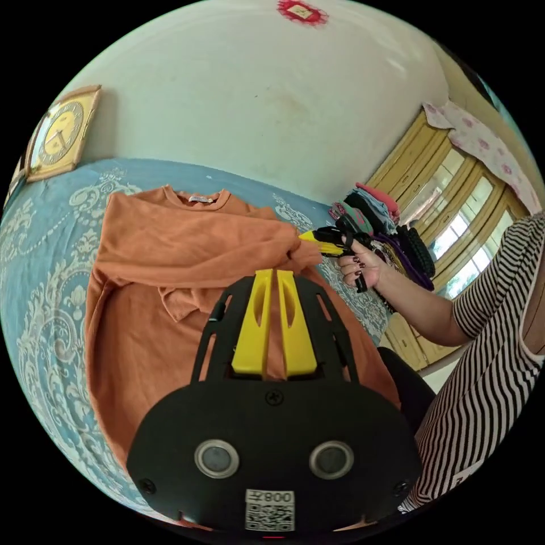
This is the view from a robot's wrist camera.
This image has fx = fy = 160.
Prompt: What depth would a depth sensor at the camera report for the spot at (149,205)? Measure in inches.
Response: 17.8 inches

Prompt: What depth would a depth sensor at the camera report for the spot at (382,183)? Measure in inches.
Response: 67.4 inches

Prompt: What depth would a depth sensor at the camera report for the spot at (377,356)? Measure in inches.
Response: 20.7 inches

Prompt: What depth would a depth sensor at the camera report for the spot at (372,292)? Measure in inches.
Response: 38.7 inches

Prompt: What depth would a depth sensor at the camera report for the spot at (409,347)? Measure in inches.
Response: 69.4 inches

